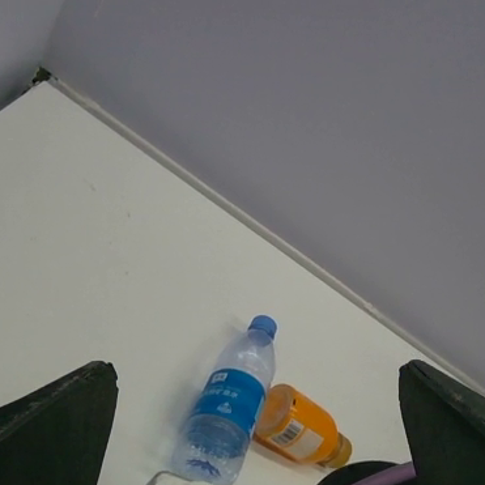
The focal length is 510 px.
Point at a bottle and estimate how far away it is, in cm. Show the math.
Position in the image: (212, 446)
Edges: (204, 389), (259, 409)
Apparent size = sqrt((259 - 204)^2 + (409 - 389)^2) = 59 px
Physical size: about 5.7 cm
Depth = focal length * physical size / apparent size = 510 * 5.7 / 59 = 49.3 cm
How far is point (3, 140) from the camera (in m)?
0.567
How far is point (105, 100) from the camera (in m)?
0.730
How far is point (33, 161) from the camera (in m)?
0.578
